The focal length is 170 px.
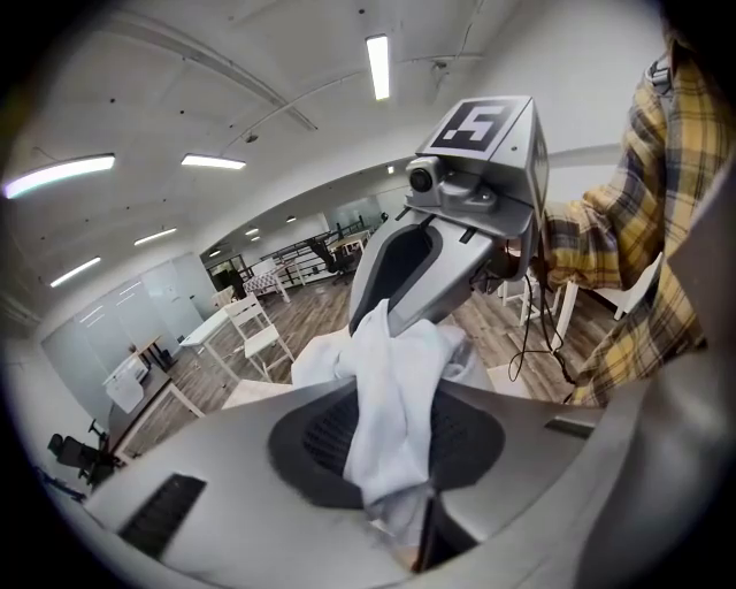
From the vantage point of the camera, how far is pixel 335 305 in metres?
2.880

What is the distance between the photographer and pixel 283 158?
9.897ft

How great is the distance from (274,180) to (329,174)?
1357 mm

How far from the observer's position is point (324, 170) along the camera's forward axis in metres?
3.239

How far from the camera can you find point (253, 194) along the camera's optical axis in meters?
3.341

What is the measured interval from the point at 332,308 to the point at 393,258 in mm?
2796

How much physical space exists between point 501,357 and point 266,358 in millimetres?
2690

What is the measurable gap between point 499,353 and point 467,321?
1.658 ft

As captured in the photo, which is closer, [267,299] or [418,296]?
[418,296]

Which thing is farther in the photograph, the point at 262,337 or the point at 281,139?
the point at 281,139

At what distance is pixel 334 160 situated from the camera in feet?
10.323

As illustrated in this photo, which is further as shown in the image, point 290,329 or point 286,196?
point 286,196

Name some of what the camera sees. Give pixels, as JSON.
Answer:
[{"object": "cloth", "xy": [398, 403]}]

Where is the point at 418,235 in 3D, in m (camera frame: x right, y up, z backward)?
(0.029, 0.043, -0.136)

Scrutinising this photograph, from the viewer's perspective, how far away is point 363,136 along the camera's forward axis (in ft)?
9.578

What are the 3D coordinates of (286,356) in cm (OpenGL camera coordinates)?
(-112.0, -80.4, -179.8)

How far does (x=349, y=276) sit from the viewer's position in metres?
3.981

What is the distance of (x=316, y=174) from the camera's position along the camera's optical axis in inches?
128.44
